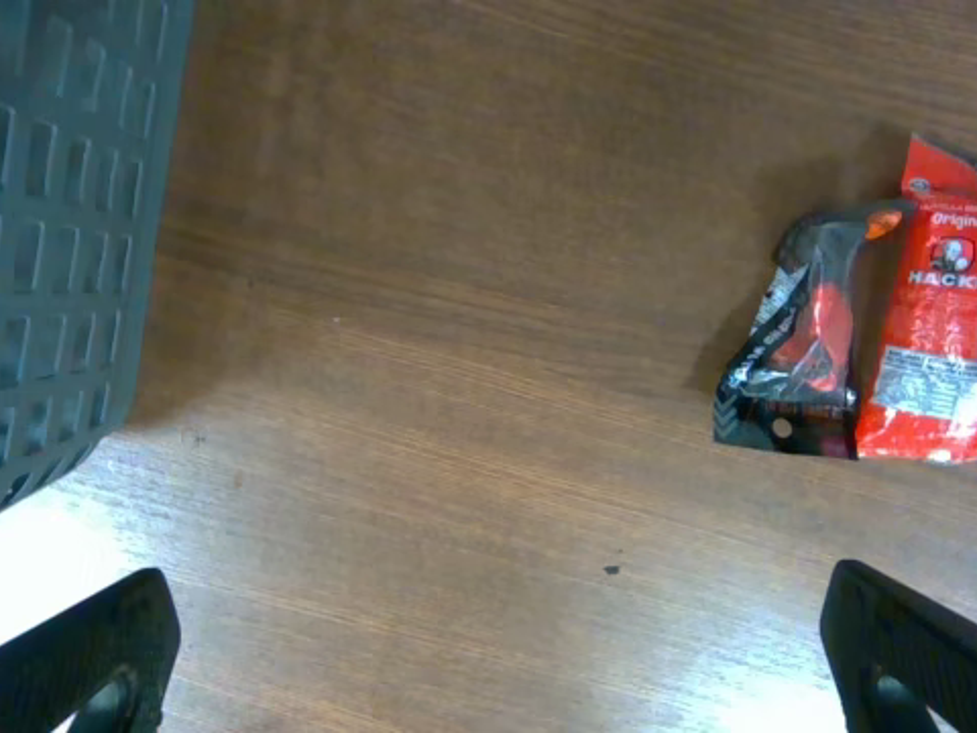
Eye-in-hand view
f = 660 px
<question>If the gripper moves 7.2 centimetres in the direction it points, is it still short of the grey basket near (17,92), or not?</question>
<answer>yes</answer>
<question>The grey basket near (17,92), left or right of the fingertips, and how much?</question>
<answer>Around 167 millimetres left.</answer>
